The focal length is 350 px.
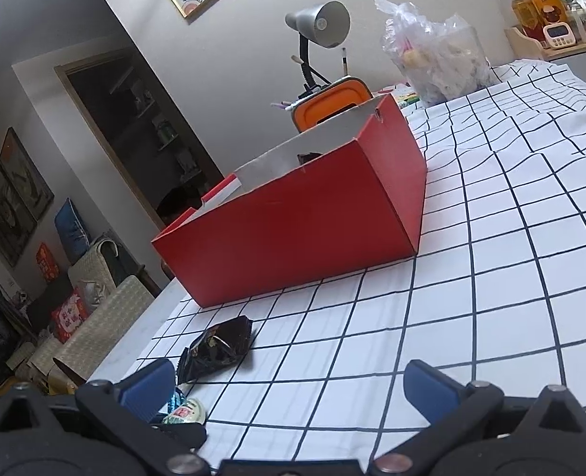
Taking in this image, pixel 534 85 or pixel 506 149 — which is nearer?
pixel 506 149

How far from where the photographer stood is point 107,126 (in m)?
3.127

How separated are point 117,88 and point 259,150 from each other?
260.4cm

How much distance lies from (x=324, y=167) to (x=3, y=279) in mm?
4853

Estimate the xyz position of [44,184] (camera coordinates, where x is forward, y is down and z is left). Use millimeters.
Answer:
(2119, -453, 1815)

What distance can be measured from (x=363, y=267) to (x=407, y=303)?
0.077m

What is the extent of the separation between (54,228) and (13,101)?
42.55 inches

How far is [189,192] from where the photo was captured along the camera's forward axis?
12.286 ft

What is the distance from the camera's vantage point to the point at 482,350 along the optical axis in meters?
0.164

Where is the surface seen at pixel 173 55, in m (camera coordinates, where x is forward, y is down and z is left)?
(1.288, -0.778, 0.494)

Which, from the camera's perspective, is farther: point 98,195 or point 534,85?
point 98,195

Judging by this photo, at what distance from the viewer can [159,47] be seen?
128.3 centimetres

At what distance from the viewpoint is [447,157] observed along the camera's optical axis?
42.5cm

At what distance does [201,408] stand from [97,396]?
19.5 centimetres

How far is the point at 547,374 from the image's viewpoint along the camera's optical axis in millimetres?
126

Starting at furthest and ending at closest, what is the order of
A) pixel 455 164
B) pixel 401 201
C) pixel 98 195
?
pixel 98 195 → pixel 455 164 → pixel 401 201

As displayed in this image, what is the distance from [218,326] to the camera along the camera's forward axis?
11.58 inches

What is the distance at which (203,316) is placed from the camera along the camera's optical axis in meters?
0.413

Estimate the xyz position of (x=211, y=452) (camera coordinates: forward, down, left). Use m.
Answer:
(0.201, 0.143, 0.056)

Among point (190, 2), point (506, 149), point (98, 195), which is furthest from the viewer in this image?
point (98, 195)

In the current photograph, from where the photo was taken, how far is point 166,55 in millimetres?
1298

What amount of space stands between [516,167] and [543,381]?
25.0 cm

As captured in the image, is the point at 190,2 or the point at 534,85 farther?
the point at 190,2
